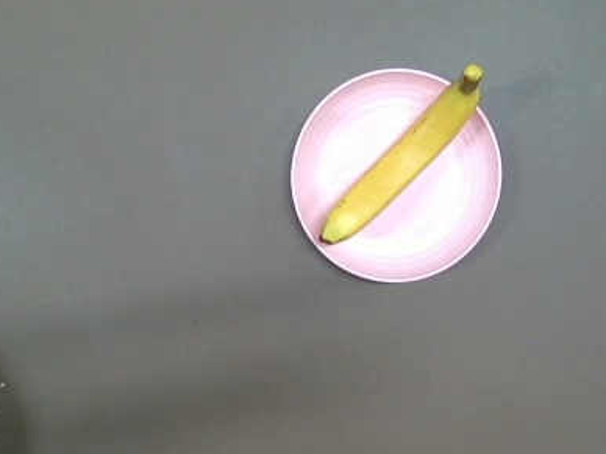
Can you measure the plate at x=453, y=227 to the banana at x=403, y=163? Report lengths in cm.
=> 8.9 cm
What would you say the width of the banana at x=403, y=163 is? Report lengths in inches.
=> 1.4 in
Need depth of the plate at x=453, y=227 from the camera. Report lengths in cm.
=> 58.5 cm
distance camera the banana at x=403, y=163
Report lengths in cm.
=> 53.6 cm
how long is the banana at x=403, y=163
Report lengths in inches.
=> 7.5 in
